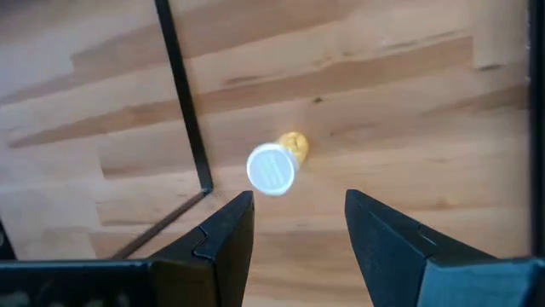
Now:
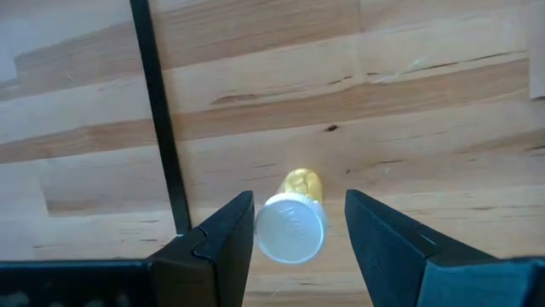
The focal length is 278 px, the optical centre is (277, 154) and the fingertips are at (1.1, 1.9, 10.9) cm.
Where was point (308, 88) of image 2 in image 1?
[298, 68]
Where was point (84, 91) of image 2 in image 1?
[125, 79]
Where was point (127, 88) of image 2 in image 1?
[157, 75]
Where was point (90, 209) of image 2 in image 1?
[136, 172]
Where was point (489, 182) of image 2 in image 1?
[446, 139]
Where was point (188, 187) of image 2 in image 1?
[208, 152]
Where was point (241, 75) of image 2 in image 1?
[245, 60]
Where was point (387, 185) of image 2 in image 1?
[364, 144]
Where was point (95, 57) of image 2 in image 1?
[133, 52]
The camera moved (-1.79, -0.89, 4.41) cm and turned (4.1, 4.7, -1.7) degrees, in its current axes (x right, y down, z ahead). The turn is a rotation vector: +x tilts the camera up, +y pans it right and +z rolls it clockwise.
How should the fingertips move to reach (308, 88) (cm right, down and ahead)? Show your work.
In image 1: (298, 68)
Lens distortion: small
Corrected for the turn = (298, 68) rotated by (-4.1, -4.7, 1.7) degrees = (277, 90)
Shift in x = 277 - 308 = -31 px
Pixels from centre = 277 - 277 = 0 px
Depth = (focal length · move right - pixels from centre · move ahead) / shift = (278 · (-1.79) - 0 · 4.41) / (-31) = (-497.62 - 0) / (-31) = -497.62 / (-31) = 16.1 cm
Right of the camera = (x - centre x) · depth / focal length = (308 - 277) · 16.1 / 278 = 1.8 cm
Down from the camera = (y - centre y) · depth / focal length = (88 - 154) · 16.1 / 278 = -3.8 cm
Offset = (right, down, depth) - fingertips = (1.8, -3.8, 16.1) - (1.1, 1.9, 10.9) = (0.7, -5.7, 5.2) cm
Would closing now pinch that exact spot? no
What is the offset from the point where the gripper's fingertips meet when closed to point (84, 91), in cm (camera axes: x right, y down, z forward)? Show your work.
In image 1: (125, 79)
Lens distortion: small
Corrected for the turn = (125, 79) rotated by (-4.1, -4.7, 1.7) degrees = (99, 92)
Shift in x = 99 - 84 = 15 px
Pixels from centre = 99 - 277 = -178 px
Depth = (focal length · move right - pixels from centre · move ahead) / shift = (278 · (-1.79) - (-178) · 4.41) / 15 = (-497.62 - (-784.98)) / 15 = 287.36 / 15 = 19.2 cm
Right of the camera ≈ -13.5 cm
Down from the camera ≈ -4.4 cm
Offset = (right, down, depth) - fingertips = (-13.5, -4.4, 19.2) - (1.1, 1.9, 10.9) = (-14.6, -6.3, 8.3) cm
Would closing now pinch that exact spot? no
